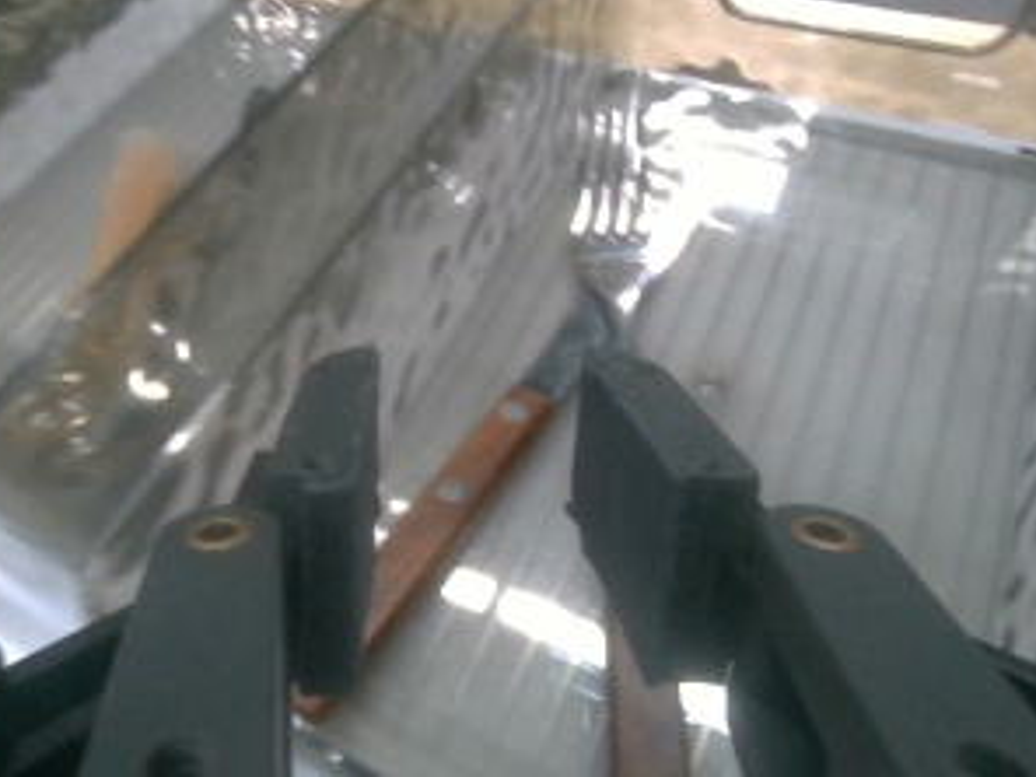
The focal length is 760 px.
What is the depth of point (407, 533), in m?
0.188
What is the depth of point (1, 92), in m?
0.281
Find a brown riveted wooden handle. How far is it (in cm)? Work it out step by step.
Location: (645, 719)
Endpoints: (611, 695), (678, 693)
Apparent span = sqrt((678 - 611)**2 + (695 - 693)**2) = 67 px
Actual span ~ 1.5 cm
Distance from the camera = focal length * actual span / apparent span = 760 * 1.5 / 67 = 17.0 cm
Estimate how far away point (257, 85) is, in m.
0.318
